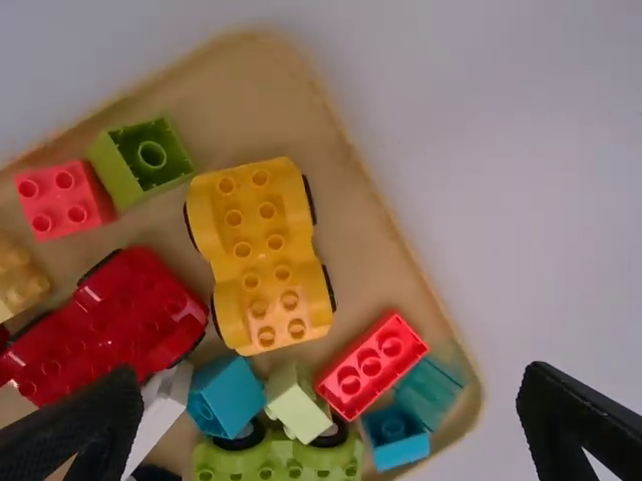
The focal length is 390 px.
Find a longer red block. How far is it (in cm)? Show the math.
Location: (371, 366)
Opposite edges: (329, 403), (412, 328)
Apparent span = √((412 - 329)² + (403 - 328)²) = 112 px
Actual span ≈ 6.4 cm
Distance from the camera = focal length · actual span / apparent span = 390 · 6.4 / 112 = 22.3 cm
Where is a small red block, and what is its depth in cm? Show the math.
Location: (59, 206)
Opposite edges: (55, 165), (74, 232)
Apparent span = √((74 - 55)² + (232 - 165)²) = 70 px
Actual span ≈ 3.2 cm
Distance from the camera = focal length · actual span / apparent span = 390 · 3.2 / 70 = 17.8 cm
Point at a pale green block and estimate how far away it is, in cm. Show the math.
Location: (298, 400)
Opposite edges: (273, 373), (317, 434)
Apparent span = √((317 - 273)² + (434 - 373)²) = 75 px
Actual span ≈ 4.1 cm
Distance from the camera = focal length · actual span / apparent span = 390 · 4.1 / 75 = 21.3 cm
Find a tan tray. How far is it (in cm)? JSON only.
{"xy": [251, 90], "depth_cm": 20.2}
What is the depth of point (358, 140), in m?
0.220
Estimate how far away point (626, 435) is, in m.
0.061
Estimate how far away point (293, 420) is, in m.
0.206
